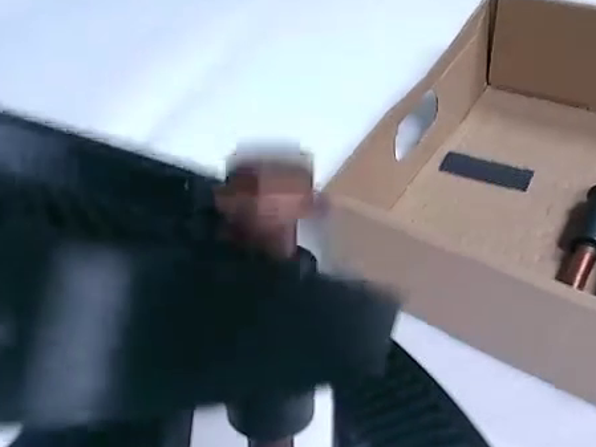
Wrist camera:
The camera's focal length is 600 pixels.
* **depth reading for the point at (214, 378) (centimetres):** 8.5
* **Euclidean the point at (445, 150)–the point at (555, 411) (centimetres):** 16.5
* **lens-to-point at (282, 230) distance (centimetres):** 10.2
* **the point at (268, 48) distance from lens (centimetres):** 47.2
* **farther one between the point at (571, 92) and the point at (555, 411):** point at (571, 92)
* **the point at (556, 360) depth (from camera) (centimetres):** 24.7
* **point-to-point distance the point at (282, 230)–the point at (268, 48) (centimetres):** 39.7
